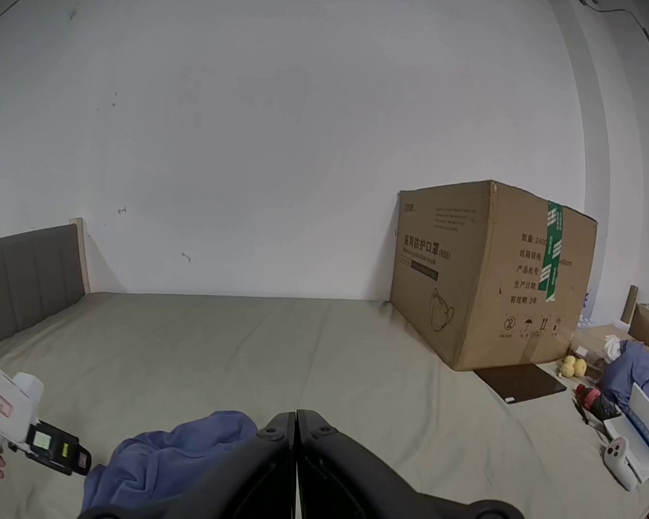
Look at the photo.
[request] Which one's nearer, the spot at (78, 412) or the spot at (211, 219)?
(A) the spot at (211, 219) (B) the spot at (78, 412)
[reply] (B) the spot at (78, 412)
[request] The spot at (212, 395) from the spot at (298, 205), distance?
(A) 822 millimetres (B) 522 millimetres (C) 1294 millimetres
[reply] (A) 822 millimetres
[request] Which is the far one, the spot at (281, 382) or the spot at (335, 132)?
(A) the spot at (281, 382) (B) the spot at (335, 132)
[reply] (B) the spot at (335, 132)
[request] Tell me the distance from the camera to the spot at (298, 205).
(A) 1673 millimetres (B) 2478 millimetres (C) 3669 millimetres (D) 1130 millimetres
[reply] (D) 1130 millimetres
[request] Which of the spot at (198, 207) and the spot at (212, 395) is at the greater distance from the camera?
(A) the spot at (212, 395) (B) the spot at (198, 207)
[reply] (B) the spot at (198, 207)
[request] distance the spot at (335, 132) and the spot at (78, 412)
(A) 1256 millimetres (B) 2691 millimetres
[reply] (A) 1256 millimetres
